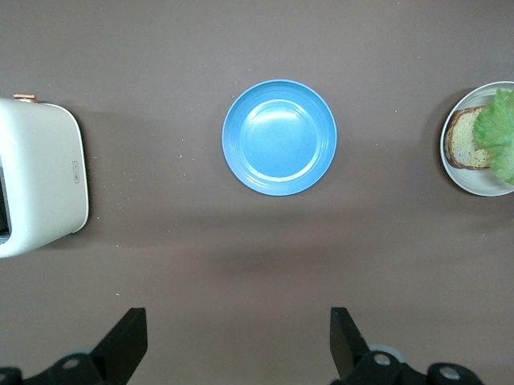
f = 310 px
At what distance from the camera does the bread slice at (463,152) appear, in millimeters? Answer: That's 549 mm.
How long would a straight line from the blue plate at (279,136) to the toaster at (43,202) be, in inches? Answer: 15.1 in
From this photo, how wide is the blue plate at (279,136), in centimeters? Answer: I'd estimate 19.9 cm.
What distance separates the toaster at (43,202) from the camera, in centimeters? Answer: It's 45.1 cm away.
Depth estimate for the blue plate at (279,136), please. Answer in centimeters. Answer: Approximately 55.7 cm.
